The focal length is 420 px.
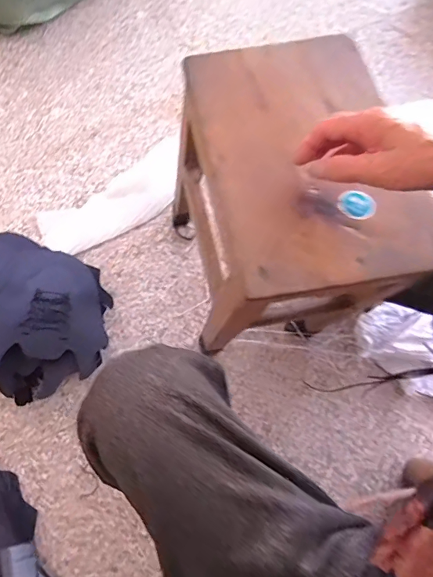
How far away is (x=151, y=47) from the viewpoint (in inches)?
40.83

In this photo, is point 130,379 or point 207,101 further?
point 207,101

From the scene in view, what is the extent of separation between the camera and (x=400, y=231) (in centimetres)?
48.3

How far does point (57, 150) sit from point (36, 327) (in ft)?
1.54

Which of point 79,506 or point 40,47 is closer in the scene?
point 79,506

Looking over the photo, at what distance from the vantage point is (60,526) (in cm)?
70.1

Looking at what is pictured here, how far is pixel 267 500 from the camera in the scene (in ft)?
1.22

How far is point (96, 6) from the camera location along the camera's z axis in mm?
1074

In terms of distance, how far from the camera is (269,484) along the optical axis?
1.260 ft

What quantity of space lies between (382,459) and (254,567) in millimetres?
541

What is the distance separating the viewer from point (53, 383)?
2.183ft

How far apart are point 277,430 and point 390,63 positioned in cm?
93.0

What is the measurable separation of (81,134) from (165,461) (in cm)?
82.5

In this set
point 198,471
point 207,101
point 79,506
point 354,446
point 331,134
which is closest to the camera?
point 198,471

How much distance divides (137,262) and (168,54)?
57.5 cm

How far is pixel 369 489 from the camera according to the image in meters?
0.81

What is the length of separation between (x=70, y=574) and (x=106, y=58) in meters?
1.11

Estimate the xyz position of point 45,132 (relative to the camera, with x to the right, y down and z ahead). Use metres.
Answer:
(-0.415, -0.379, 0.917)

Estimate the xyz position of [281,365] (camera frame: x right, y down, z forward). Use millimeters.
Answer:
(108, 137, 840)

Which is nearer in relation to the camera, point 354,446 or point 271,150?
point 271,150

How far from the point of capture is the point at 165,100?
0.99 meters

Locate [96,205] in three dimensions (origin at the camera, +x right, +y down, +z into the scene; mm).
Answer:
(-266, -182, 863)

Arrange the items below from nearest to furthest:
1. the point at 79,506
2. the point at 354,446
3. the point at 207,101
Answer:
the point at 207,101
the point at 79,506
the point at 354,446
